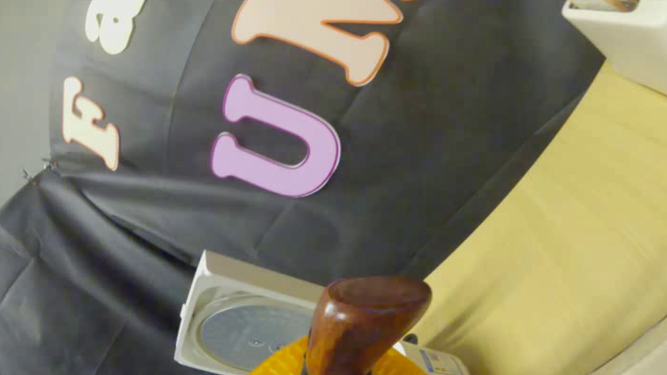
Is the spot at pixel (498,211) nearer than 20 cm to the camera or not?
No

